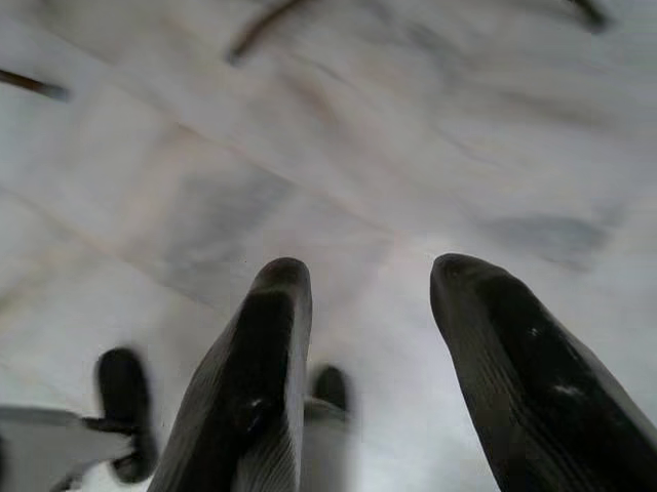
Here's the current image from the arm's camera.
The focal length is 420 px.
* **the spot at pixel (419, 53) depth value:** 30.9 inches.
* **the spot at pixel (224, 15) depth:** 31.9 inches.
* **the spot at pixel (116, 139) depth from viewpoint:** 30.8 inches.
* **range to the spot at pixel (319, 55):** 30.9 inches.
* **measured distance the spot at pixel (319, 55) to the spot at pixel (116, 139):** 16.5 inches.
